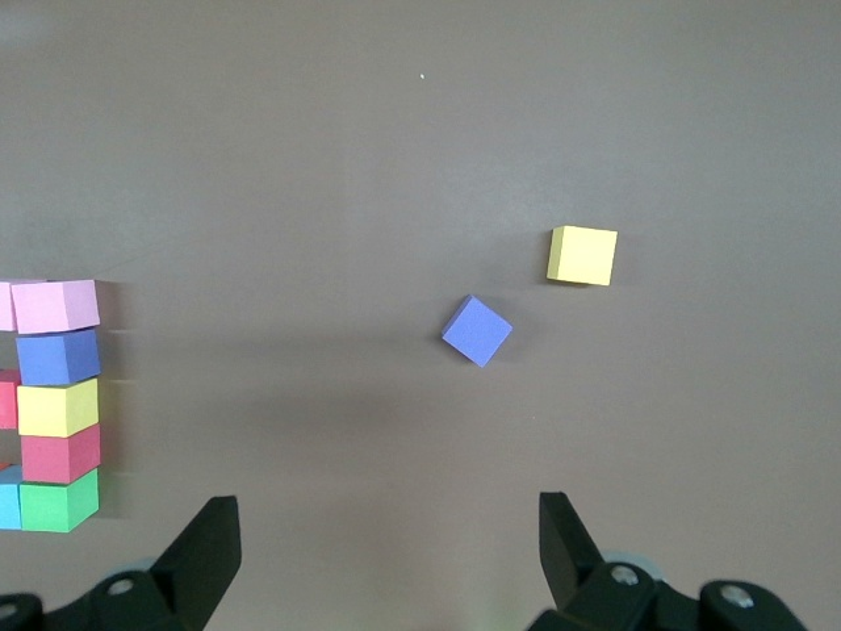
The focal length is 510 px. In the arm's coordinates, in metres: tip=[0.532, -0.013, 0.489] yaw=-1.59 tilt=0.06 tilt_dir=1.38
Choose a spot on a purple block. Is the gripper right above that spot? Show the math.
Purple block: pixel (477, 329)
Going straight down, the gripper lands at: (434, 323)
Offset right in the image ≈ 0.052 m
Offset up in the image ≈ 0.000 m
Image right, in the arm's axes = (cos(yaw), sin(yaw)) = (cos(-1.59), sin(-1.59)) = (-0.019, -1.000)
Image up, in the arm's axes = (-sin(yaw), cos(yaw)) = (1.000, -0.019)
Move = offset right × image right + offset up × image up = 0.052 × (-0.019, -1.000) + 0.000 × (1.000, -0.019) = (-0.001, -0.052) m
Target = tip + move = (0.532, -0.013) + (-0.001, -0.052) = (0.531, -0.065) m
Distance to move = √((-0.001)² + (-0.052)²) = 0.052 m
Lined up (within 0.02 m)? 0.052 ≥ 0.02, so no
